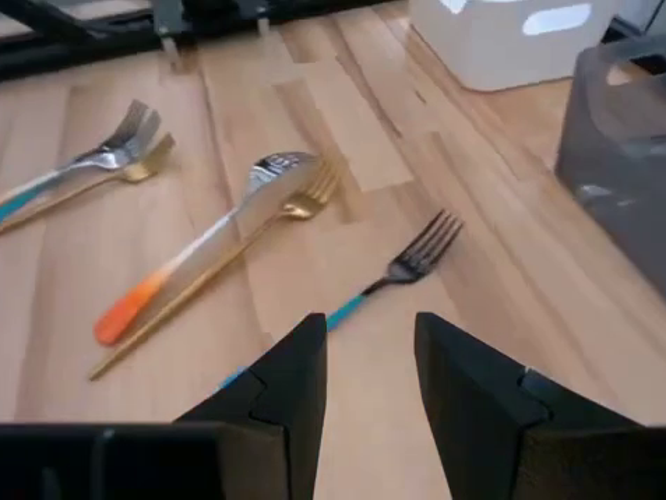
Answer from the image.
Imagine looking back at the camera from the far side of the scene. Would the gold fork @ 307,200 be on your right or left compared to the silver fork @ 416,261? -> Right.
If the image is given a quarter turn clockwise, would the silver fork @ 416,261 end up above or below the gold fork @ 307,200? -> Below.
